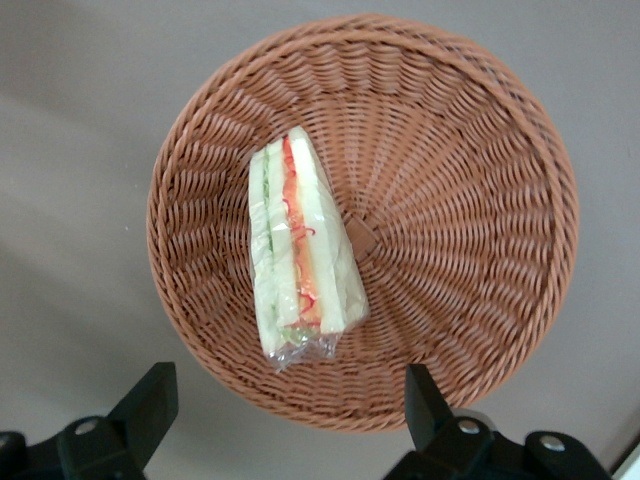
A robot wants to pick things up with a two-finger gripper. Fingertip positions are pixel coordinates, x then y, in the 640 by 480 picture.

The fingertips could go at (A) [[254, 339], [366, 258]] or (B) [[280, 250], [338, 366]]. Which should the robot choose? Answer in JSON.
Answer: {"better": "A", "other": "slips"}

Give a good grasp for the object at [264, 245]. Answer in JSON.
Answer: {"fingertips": [[242, 289], [353, 258]]}

